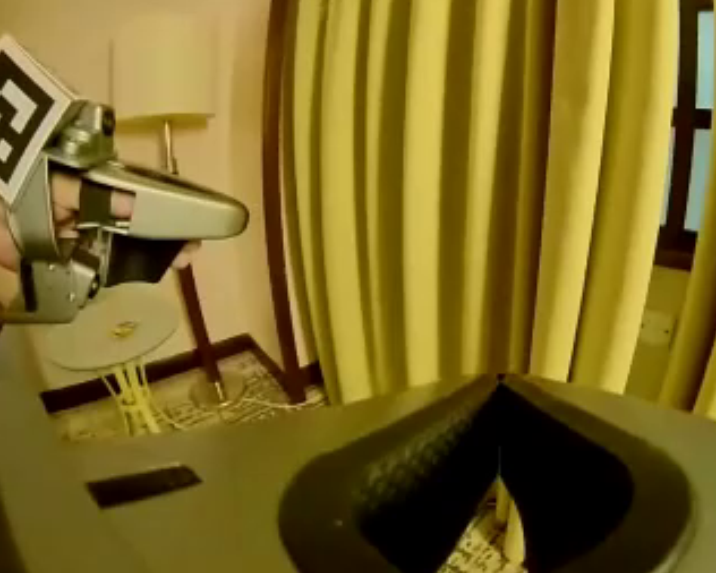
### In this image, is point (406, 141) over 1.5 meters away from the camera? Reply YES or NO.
NO

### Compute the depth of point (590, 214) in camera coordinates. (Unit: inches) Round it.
17 inches

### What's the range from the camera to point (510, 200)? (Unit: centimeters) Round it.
64 centimeters

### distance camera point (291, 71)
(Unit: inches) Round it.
44 inches

